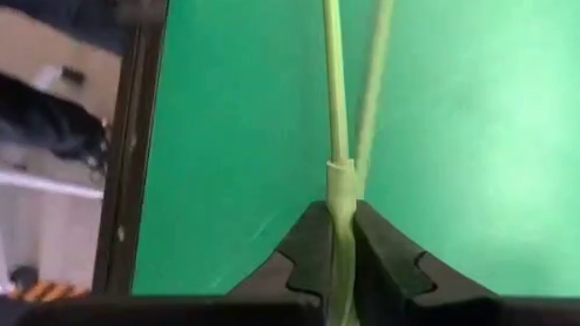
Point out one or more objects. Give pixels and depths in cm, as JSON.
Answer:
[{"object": "green bench", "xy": [486, 117], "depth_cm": 13.2}]

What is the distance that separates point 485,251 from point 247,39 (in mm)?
122

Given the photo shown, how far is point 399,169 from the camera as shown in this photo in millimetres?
138

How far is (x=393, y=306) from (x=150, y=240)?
12.2 centimetres

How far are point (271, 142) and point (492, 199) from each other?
84mm

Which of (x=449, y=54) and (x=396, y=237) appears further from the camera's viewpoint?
(x=449, y=54)

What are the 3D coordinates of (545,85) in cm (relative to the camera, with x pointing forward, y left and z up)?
(12.8, -8.9, 2.7)

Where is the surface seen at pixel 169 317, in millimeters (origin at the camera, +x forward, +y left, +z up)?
(35, 11, -14)

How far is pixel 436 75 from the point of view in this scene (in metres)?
0.14

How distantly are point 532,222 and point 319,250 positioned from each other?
93 millimetres

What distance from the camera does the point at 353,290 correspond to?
0.322 ft

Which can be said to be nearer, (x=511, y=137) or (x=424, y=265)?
(x=424, y=265)

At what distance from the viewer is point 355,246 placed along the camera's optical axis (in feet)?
0.31

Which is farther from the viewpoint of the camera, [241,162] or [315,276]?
[241,162]

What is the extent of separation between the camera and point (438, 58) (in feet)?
0.45

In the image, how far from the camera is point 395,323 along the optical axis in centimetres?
6.8

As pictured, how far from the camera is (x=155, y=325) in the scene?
0.117 ft

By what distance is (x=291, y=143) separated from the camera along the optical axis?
14.9 cm
